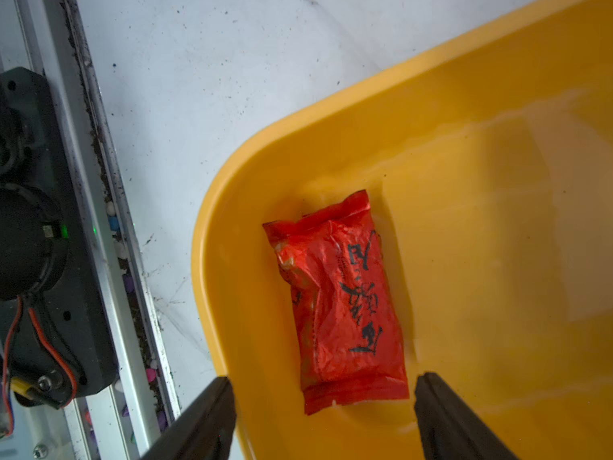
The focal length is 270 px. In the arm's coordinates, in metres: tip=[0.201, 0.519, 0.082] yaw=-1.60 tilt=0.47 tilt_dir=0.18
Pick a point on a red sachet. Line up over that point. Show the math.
Red sachet: at (327, 247)
Where the gripper would land: (332, 347)
Error right in the image ≈ -0.003 m
Error up in the image ≈ 0.045 m
Image right, in the arm's axes = (cos(yaw), sin(yaw)) = (cos(-1.60), sin(-1.60)) = (-0.029, -1.000)
Image up, in the arm's axes = (-sin(yaw), cos(yaw)) = (1.000, -0.029)
Move = error right × image right + error up × image up = -0.003 × (-0.029, -1.000) + 0.045 × (1.000, -0.029) = (0.045, 0.002) m
Goal = tip + move = (0.201, 0.519) + (0.045, 0.002) = (0.246, 0.521) m
Length of the move = √(0.045² + 0.002²) = 0.045 m
Already lined up (within 0.02 m)? 0.045 ≥ 0.02, so no
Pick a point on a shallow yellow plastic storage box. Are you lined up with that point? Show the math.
Shallow yellow plastic storage box: at (528, 148)
Where the gripper would land: (332, 347)
Error right in the image ≈ 0.098 m
Error up in the image ≈ 0.092 m
Image right, in the arm's axes = (cos(yaw), sin(yaw)) = (cos(-1.60), sin(-1.60)) = (-0.029, -1.000)
Image up, in the arm's axes = (-sin(yaw), cos(yaw)) = (1.000, -0.029)
Move = error right × image right + error up × image up = 0.098 × (-0.029, -1.000) + 0.092 × (1.000, -0.029) = (0.089, -0.101) m
Goal = tip + move = (0.201, 0.519) + (0.089, -0.101) = (0.290, 0.418) m
Length of the move = √(0.089² + (-0.101)²) = 0.135 m
Lined up (within 0.02 m)? 0.135 ≥ 0.02, so no
